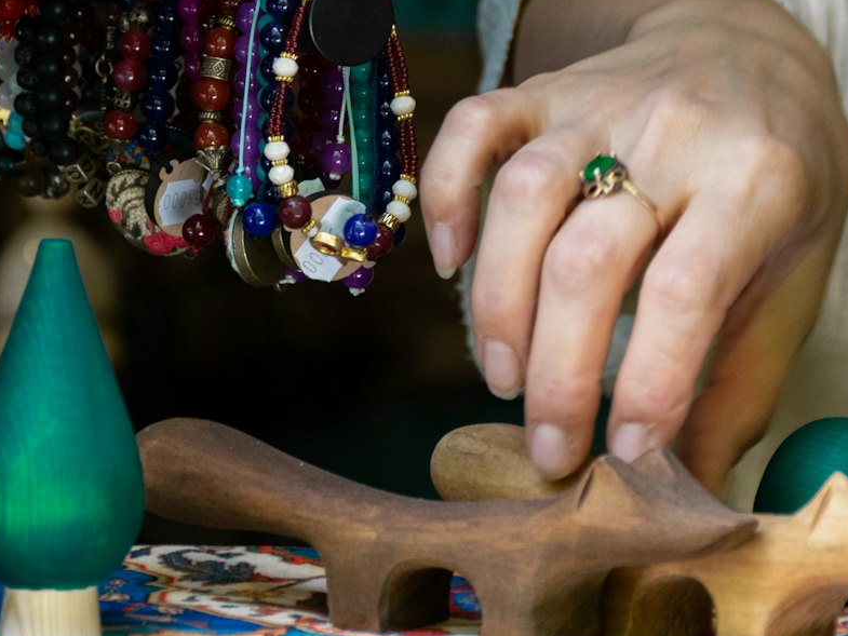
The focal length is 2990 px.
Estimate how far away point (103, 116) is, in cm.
82.1
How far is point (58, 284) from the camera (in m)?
0.758
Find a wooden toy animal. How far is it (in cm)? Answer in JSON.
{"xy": [440, 541], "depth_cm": 76.3}
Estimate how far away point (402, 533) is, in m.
0.765
